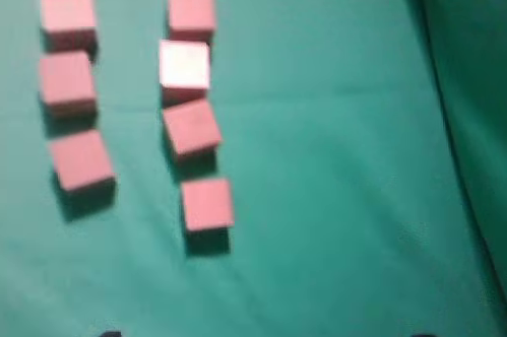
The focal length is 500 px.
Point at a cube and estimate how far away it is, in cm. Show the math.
Position in the image: (82, 159)
Endpoints: (54, 169), (108, 153)
Span in the image = √((108 − 54)² + (169 − 153)²) = 56 px
True span ≈ 3.3 cm
Distance = focal length × true span ÷ span in the image = 500 × 3.3 ÷ 56 = 29.5 cm
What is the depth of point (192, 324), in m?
0.329
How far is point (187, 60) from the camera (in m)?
0.326
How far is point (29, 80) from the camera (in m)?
0.329
